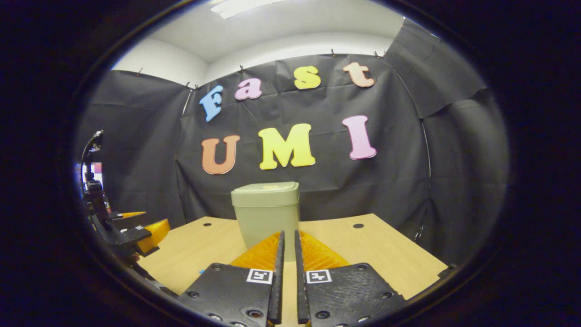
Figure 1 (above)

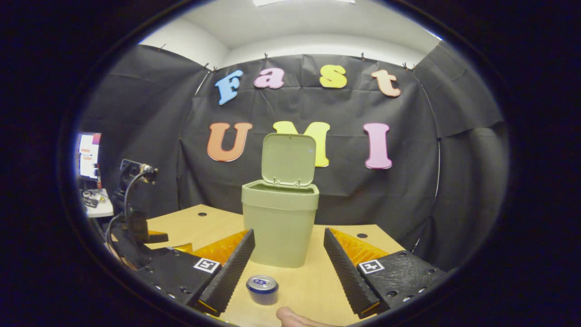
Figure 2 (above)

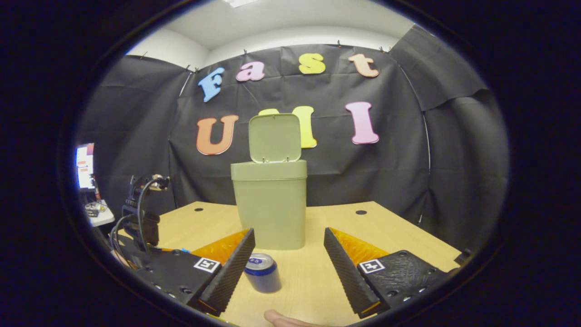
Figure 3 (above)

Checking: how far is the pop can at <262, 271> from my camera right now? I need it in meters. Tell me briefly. The camera is 0.172 meters from the pop can at <262, 271>.
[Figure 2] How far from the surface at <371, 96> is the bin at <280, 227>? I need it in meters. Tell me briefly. Somewhere around 0.972 meters.
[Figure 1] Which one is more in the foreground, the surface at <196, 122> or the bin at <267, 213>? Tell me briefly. Pretty sure it's the bin at <267, 213>.
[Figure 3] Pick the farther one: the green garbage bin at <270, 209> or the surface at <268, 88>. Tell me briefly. The surface at <268, 88> sits farther back.
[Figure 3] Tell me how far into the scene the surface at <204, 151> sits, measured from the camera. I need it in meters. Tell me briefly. Close to 0.859 meters.
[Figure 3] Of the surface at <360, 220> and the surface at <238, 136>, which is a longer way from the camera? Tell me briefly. I think the surface at <238, 136>.
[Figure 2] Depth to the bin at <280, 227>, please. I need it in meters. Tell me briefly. 0.332 meters.
